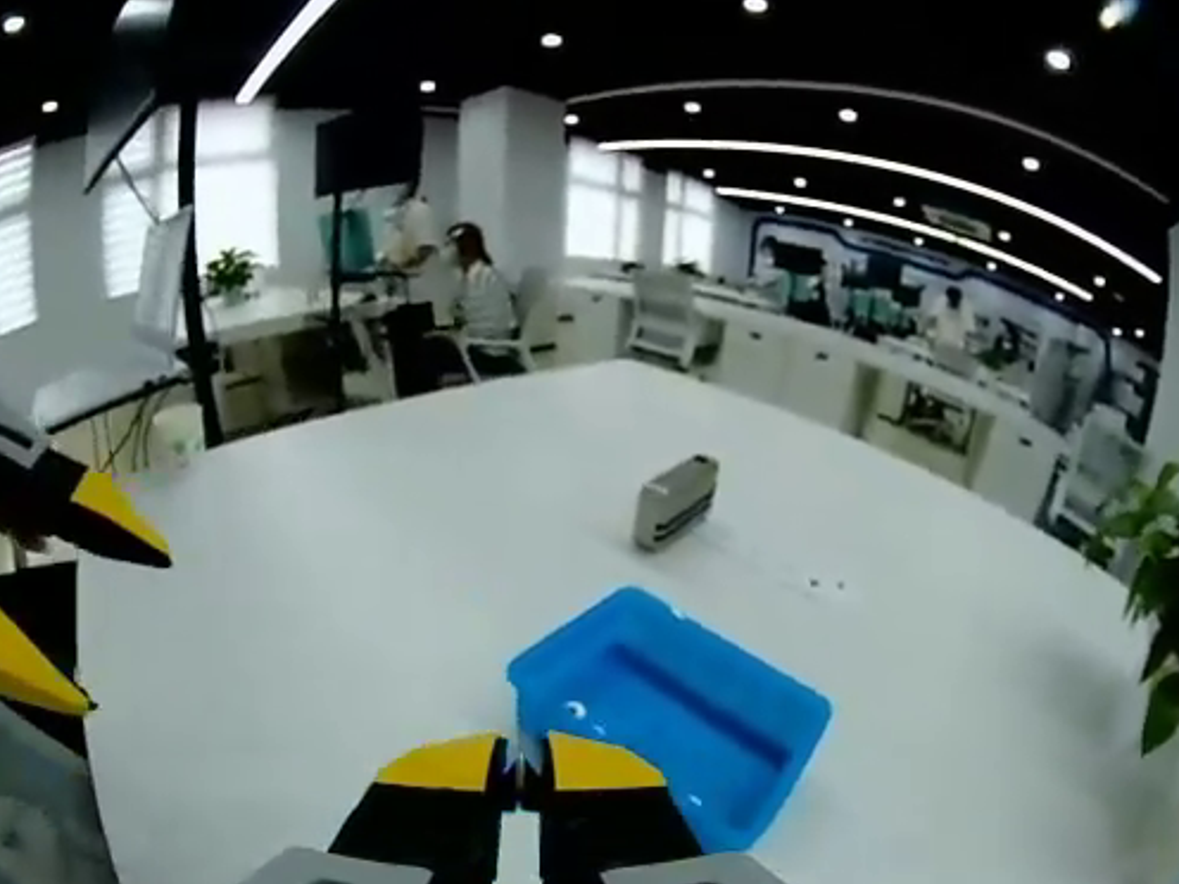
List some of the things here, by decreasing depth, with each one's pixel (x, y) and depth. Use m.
1. black monitor: [792, 257]; 4.473 m
2. black monitor: [883, 269]; 3.950 m
3. office chair: [666, 329]; 2.862 m
4. green leafy plant: [231, 269]; 2.490 m
5. office chair: [531, 295]; 2.335 m
6. white desk: [269, 312]; 2.004 m
7. black monitor: [364, 148]; 1.483 m
8. office chair: [153, 362]; 0.585 m
9. white trash bin: [177, 431]; 0.538 m
10. blue plastic tray: [730, 735]; 0.281 m

